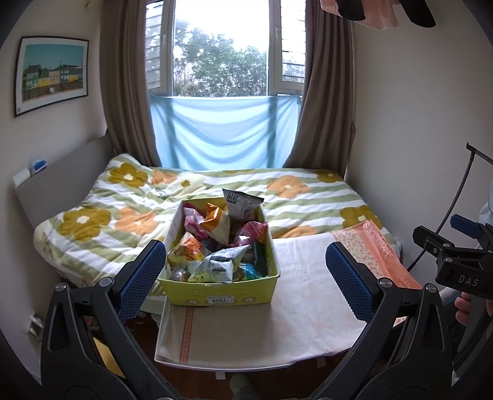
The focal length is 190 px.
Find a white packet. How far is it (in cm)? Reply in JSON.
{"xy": [218, 267], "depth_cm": 34.2}
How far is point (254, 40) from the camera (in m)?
1.279
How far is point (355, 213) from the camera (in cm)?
97.0
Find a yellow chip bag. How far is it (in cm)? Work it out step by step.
Location: (216, 224)
Endpoints: (212, 238), (223, 210)
Size in the image = sqrt((223 - 212)**2 + (238 - 210)**2) = 30 px
True size ~ 8.1 cm
Depth = focal length * true size / size in the image = 190 * 8.1 / 30 = 51.3 cm
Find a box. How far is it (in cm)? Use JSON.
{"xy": [259, 290], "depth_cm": 35.3}
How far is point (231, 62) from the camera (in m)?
1.372
